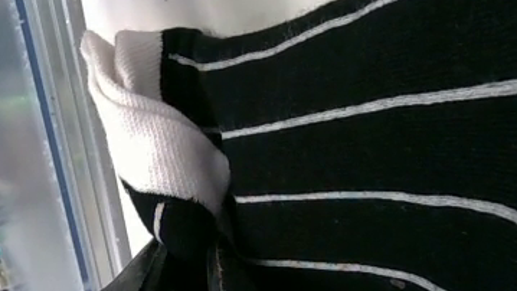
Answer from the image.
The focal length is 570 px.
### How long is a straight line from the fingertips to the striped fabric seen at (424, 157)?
From the fingertips, the distance to the striped fabric seen at (424, 157) comes to 0.075 m.

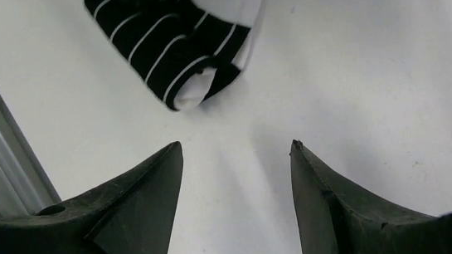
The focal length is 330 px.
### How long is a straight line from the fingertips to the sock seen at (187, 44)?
From the fingertips, the distance to the sock seen at (187, 44) comes to 0.066 m.

